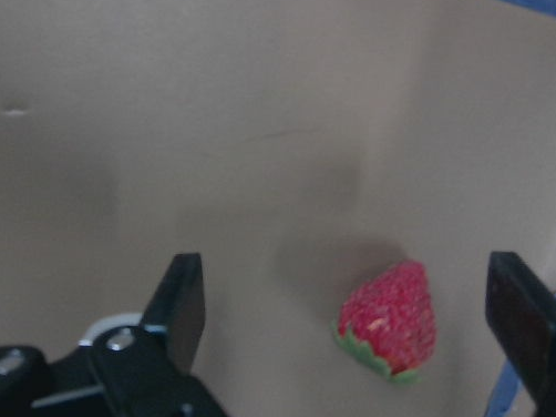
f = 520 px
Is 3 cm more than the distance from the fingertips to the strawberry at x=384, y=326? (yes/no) Yes
